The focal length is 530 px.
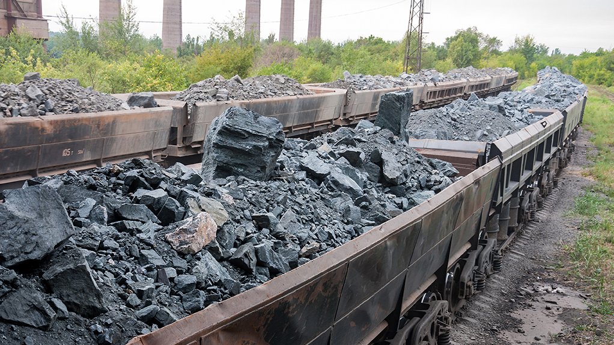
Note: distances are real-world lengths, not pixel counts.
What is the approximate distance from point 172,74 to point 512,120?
1167 cm

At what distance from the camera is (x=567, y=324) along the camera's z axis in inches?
246

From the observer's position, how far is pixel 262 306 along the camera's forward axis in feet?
7.41

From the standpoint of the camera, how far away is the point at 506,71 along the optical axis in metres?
47.2

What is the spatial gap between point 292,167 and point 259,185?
804 millimetres

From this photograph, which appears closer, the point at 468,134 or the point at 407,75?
the point at 468,134

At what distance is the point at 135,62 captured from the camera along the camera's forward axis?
20.9 meters

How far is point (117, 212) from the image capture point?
10.5 feet

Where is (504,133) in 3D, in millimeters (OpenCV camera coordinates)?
(3576, -705, 9602)

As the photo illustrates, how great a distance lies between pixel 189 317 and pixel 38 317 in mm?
644

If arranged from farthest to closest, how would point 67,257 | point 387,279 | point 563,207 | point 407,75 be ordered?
point 407,75 → point 563,207 → point 387,279 → point 67,257

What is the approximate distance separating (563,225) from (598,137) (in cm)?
1391

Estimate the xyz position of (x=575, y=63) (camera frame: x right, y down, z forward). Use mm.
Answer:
(30920, -12506, 61125)

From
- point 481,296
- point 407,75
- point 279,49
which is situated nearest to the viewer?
point 481,296

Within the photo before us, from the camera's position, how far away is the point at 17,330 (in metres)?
2.06

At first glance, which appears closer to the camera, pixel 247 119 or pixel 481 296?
pixel 247 119

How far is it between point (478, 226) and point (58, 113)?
622 centimetres

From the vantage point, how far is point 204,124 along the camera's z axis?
10.4 m

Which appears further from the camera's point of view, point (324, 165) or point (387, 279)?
point (324, 165)

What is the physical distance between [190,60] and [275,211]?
3088 cm

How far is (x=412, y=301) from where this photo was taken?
421 cm

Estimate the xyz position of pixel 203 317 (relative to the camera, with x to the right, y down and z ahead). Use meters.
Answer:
(-0.39, 0.55, 2.03)

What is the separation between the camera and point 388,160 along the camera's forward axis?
584cm
